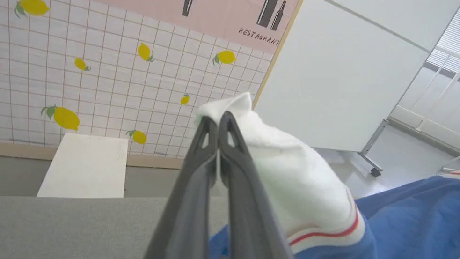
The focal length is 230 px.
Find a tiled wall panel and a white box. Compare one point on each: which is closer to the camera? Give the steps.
Tiled wall panel: pixel (4, 59), depth ≈ 64.9 cm
White box: pixel (84, 167), depth ≈ 71.9 cm
Comparison: 64.9 < 71.9
Closer to the camera: tiled wall panel
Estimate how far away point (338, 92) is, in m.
1.349
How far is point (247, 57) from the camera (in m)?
0.859
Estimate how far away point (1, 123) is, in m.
0.738
